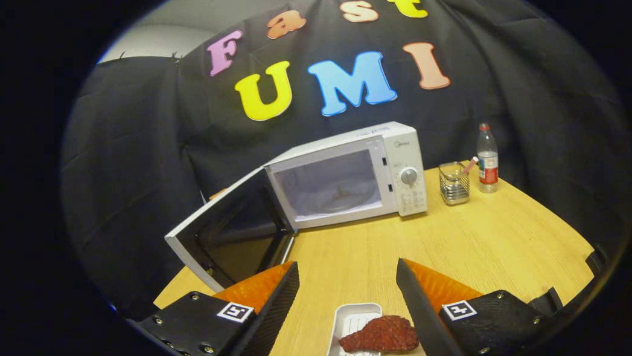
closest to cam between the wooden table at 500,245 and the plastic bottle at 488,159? It looks like the wooden table is nearer.
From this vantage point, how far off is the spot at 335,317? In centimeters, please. Approximately 21.3cm.
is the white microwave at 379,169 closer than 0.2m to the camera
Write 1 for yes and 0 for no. 0
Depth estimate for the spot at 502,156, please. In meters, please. About 0.614m.
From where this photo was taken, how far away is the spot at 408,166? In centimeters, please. Approximately 39.7cm.
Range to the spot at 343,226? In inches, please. About 19.4in from the camera.
